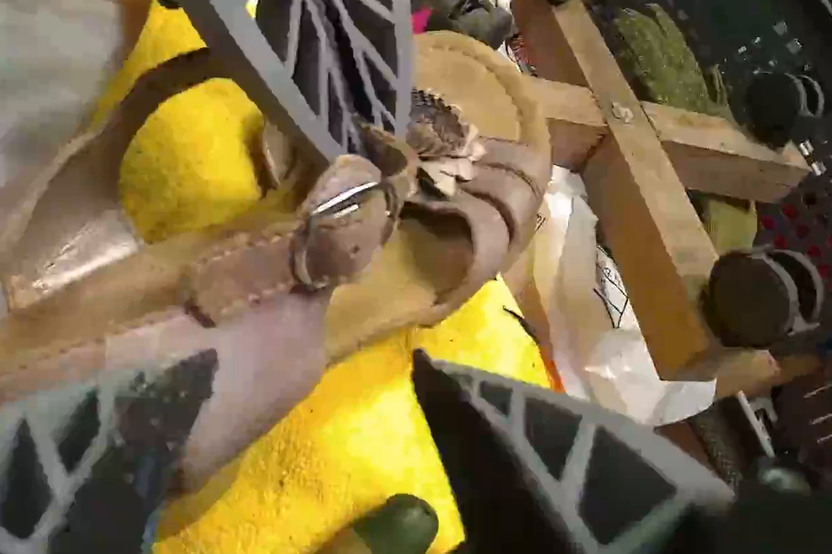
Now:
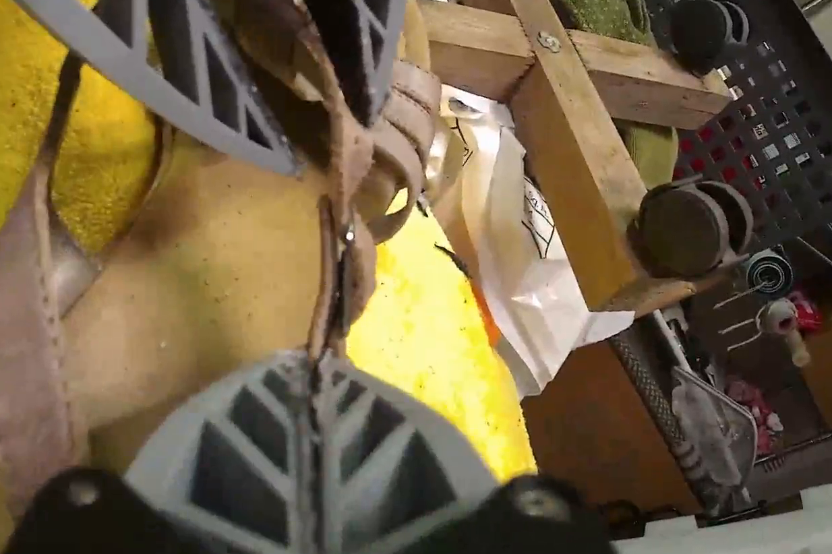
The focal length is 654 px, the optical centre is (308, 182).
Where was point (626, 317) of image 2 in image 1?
[704, 394]
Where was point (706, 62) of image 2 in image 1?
[781, 134]
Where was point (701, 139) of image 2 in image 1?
[785, 216]
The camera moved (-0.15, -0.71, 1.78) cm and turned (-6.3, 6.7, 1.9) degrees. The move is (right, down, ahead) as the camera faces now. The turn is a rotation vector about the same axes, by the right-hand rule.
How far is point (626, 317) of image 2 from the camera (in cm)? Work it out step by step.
Match in image 1: (704, 394)
Lens distortion: too large to triangulate
Depth: about 62.2 cm
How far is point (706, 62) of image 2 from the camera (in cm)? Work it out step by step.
Match in image 1: (781, 134)
Lens distortion: too large to triangulate
Depth: about 43.1 cm
